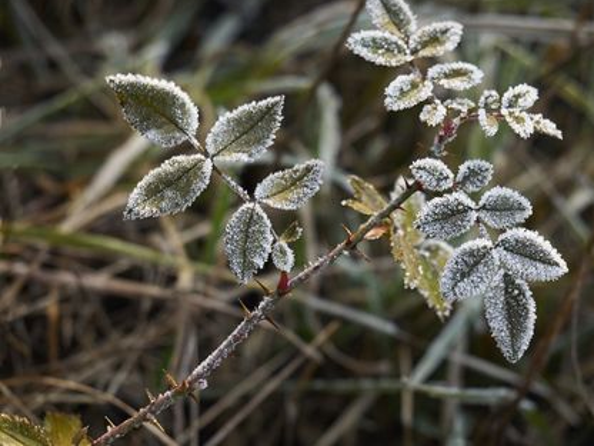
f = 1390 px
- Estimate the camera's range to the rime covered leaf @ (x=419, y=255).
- 35.9cm.
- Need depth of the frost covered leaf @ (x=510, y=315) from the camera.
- 31.3cm.
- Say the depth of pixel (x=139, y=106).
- 32.4cm.
